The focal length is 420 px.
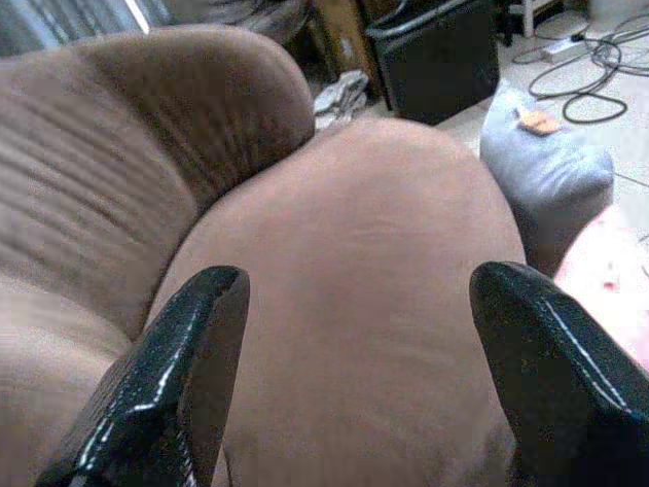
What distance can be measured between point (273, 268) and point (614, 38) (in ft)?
5.091

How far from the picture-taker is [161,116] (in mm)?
717

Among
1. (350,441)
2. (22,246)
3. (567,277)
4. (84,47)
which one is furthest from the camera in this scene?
(84,47)

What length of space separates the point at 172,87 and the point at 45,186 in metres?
0.269

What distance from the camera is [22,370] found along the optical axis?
32.6 cm

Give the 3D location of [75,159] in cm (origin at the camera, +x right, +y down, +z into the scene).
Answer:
(-36.6, -12.4, 61.8)

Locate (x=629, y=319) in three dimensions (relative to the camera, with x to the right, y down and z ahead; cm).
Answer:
(26.1, 6.5, 35.7)

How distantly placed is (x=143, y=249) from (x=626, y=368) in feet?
2.215

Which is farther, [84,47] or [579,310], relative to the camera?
[84,47]

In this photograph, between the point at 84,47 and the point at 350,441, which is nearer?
the point at 350,441

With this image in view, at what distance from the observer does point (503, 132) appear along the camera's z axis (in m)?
0.615

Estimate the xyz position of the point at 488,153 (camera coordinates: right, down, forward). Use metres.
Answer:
(0.252, -0.138, 0.647)

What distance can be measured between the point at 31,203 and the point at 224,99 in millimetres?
354

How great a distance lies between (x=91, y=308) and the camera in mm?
533

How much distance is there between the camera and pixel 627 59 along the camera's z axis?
51.22 inches

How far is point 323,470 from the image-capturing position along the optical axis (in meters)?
0.334

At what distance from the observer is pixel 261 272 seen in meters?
0.538

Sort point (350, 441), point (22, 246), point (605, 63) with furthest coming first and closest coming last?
point (605, 63)
point (22, 246)
point (350, 441)

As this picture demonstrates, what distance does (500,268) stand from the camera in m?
0.094

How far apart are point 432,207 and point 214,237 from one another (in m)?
0.356

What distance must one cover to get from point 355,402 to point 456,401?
3.32 inches

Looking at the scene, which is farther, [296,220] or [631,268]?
[296,220]

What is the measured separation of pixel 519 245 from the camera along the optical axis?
0.487m
